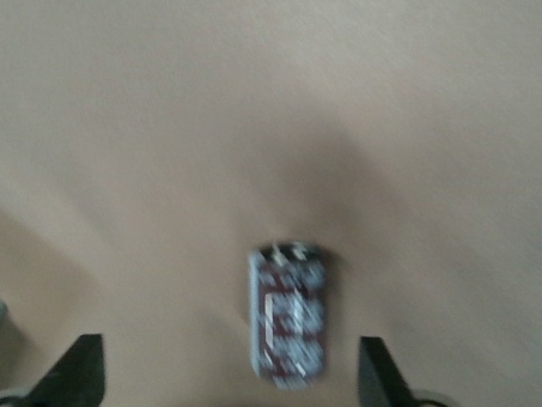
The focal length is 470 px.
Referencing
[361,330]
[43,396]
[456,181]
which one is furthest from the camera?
[361,330]

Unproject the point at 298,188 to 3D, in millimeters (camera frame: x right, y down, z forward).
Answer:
(11, -6, 182)

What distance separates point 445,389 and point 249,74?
0.475 feet

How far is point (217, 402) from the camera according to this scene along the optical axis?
0.705 ft

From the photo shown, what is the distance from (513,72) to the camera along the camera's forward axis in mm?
154

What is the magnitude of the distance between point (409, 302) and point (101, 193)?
0.139 metres

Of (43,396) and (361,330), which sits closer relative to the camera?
(43,396)

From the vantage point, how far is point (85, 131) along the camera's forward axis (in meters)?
0.201

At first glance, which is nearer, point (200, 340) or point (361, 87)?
point (361, 87)

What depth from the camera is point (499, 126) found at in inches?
6.23

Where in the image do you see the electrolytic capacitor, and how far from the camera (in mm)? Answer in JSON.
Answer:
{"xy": [290, 315], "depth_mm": 167}

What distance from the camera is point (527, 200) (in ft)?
0.529

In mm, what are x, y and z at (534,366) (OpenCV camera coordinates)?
(97, 60, 174)

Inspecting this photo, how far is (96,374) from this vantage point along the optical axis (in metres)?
0.147

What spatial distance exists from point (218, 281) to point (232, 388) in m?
0.051

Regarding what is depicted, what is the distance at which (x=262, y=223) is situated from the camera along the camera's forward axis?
19.0 centimetres

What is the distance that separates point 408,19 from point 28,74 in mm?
163

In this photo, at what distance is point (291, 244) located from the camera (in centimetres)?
18.1
